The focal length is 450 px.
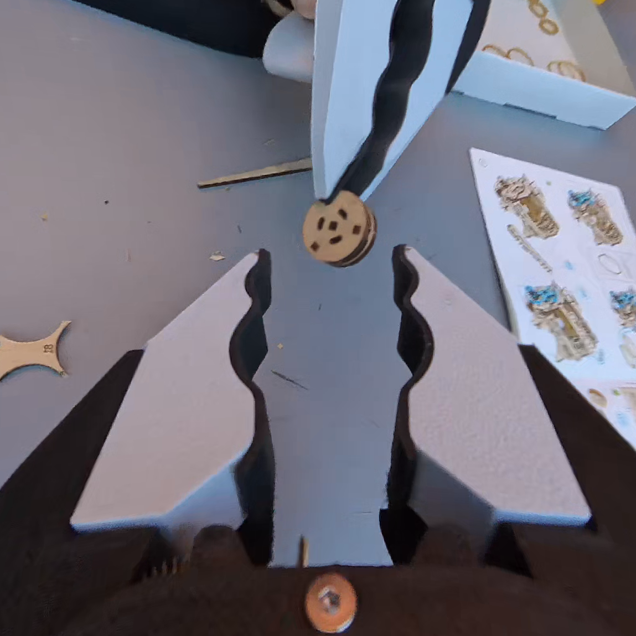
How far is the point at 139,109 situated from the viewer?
215mm

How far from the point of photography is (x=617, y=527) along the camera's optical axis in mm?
61

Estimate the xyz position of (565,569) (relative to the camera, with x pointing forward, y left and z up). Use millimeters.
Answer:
(57, -32, -32)

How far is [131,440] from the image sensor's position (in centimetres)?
7.6

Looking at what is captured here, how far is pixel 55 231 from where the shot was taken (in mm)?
183

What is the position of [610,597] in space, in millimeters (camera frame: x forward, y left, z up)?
(55, -36, -34)

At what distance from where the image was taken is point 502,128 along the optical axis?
12.19 inches

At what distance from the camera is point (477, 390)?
0.271ft

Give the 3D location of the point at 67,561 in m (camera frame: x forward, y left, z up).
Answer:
(0.062, 0.032, -0.031)

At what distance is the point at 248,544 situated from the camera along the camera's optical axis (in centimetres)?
16.9

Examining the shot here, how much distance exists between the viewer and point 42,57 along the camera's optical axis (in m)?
0.21

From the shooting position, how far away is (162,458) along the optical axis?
2.90 inches
